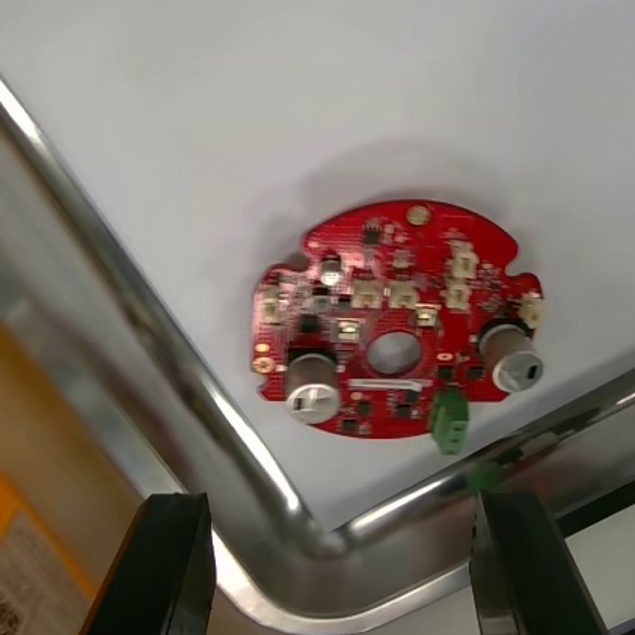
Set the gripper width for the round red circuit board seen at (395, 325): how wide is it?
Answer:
~86 mm
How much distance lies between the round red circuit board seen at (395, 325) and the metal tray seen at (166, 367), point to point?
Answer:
~72 mm
